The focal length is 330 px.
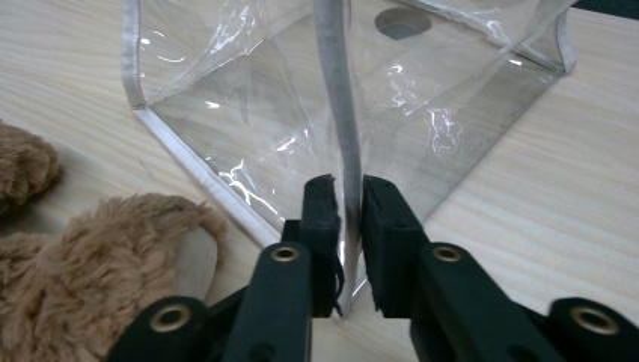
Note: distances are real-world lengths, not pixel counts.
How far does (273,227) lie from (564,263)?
6.01 inches

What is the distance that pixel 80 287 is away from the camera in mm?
112

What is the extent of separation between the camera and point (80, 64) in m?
0.27

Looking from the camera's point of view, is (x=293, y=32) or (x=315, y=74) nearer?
(x=315, y=74)

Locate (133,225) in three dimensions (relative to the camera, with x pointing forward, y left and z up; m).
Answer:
(0.124, 0.070, -0.017)

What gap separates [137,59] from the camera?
20.7 centimetres

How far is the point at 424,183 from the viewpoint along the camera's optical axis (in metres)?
0.20

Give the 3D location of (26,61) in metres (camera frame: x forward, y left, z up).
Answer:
(0.276, 0.248, 0.101)

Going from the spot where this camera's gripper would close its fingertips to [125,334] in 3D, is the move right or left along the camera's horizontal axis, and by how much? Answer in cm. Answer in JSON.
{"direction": "left", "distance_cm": 4.1}

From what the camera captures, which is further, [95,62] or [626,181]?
[95,62]

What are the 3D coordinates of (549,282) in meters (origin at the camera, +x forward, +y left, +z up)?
(0.161, -0.114, -0.051)

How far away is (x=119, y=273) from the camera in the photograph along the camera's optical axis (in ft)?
0.38

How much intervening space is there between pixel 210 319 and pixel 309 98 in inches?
7.77

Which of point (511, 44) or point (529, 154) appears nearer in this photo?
point (529, 154)

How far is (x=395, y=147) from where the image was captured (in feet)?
0.69

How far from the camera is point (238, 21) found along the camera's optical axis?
11.68 inches

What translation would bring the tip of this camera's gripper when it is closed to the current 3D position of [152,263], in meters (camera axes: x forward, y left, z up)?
(0.006, 0.069, -0.023)

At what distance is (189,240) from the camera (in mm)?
138

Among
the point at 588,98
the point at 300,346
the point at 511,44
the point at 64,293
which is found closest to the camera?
the point at 300,346

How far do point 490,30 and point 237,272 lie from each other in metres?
0.28

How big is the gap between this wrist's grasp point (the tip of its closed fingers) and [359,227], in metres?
0.01

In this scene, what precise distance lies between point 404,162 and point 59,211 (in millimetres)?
211

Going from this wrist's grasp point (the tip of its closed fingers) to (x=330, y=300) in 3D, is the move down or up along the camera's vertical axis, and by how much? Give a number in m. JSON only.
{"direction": "down", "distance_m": 0.022}

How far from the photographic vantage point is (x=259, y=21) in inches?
11.59

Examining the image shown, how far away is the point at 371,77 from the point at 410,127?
0.181 feet

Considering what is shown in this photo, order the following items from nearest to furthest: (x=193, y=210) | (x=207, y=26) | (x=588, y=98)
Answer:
(x=193, y=210) → (x=588, y=98) → (x=207, y=26)

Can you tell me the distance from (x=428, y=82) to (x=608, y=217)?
13.8cm
